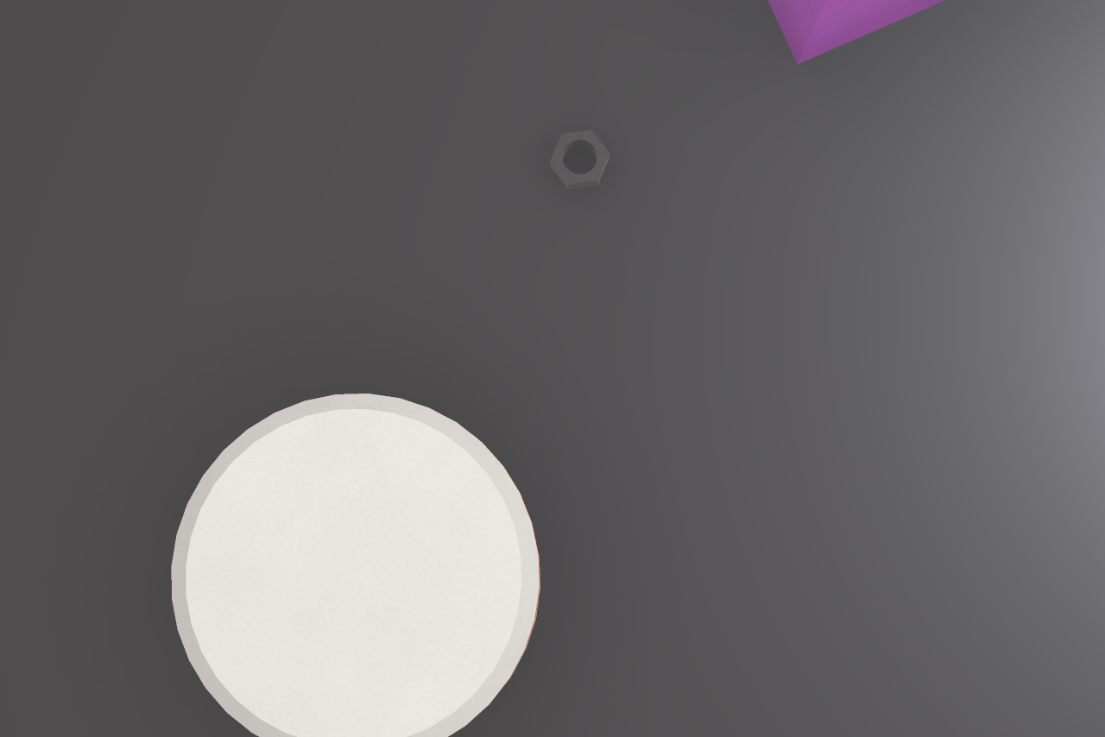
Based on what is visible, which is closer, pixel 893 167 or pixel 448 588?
pixel 448 588

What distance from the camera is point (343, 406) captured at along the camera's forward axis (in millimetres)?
489

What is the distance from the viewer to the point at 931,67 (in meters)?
0.53

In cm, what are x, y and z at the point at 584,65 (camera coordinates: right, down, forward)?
(0.8, -7.7, 53.3)

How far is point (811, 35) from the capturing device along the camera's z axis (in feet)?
1.67

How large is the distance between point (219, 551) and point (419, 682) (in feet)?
0.18

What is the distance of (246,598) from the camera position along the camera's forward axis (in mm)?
483

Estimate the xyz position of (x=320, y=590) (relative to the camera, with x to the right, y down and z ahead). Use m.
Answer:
(-0.053, 0.051, 0.483)

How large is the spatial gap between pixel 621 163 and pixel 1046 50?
11.1 cm

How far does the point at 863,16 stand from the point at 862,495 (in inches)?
4.60

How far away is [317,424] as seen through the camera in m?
0.49

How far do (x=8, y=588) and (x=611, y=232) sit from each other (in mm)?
173

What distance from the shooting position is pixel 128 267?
0.53 metres

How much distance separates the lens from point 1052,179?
530mm

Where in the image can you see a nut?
(583, 141)

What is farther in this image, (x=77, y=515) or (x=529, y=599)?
(x=77, y=515)

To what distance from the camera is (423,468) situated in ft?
1.60
